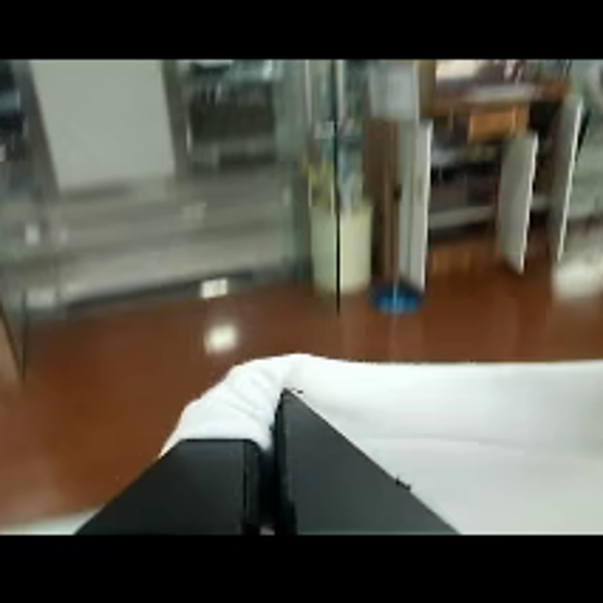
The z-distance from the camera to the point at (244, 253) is 2.65 m.
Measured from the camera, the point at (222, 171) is 2.51 m away.
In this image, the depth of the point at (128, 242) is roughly 2.50 m.
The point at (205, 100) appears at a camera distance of 2.40 m.
